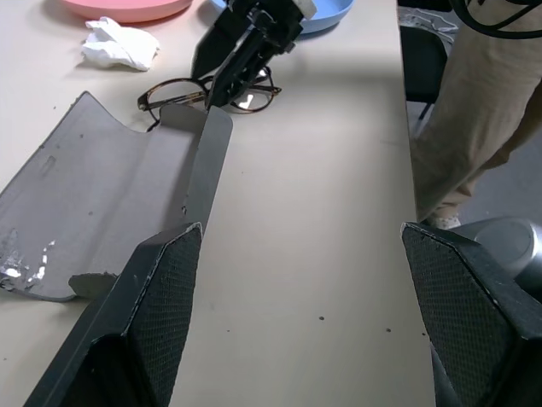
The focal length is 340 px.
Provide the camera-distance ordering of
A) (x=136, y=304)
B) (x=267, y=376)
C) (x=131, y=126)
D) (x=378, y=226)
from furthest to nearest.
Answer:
(x=131, y=126)
(x=378, y=226)
(x=267, y=376)
(x=136, y=304)

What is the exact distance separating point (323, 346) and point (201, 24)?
1.338ft

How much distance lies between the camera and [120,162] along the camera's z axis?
0.862ft

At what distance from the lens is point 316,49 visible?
0.385 m

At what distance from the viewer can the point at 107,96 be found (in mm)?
320

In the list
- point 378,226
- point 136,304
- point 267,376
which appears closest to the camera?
point 136,304

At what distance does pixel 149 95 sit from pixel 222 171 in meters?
0.126

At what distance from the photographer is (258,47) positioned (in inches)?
10.81

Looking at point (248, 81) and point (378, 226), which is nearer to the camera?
point (378, 226)

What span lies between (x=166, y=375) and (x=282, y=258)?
14.3 cm

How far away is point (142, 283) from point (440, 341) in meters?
0.070

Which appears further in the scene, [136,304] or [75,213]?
[75,213]

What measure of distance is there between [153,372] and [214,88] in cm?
26.0

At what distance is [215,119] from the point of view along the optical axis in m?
0.245

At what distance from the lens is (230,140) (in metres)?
0.281

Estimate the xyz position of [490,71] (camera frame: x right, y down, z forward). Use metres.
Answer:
(0.398, -0.240, 0.605)

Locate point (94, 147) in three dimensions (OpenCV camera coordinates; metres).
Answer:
(-0.142, -0.046, 0.271)

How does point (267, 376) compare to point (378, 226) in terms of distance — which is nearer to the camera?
point (267, 376)

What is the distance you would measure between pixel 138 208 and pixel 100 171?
2.01 inches

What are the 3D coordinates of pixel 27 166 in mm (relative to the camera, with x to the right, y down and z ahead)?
(-173, -26, 237)

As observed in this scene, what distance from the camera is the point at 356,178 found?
10.07 inches

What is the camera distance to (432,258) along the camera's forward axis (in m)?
0.085

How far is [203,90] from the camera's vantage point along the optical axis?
0.323m
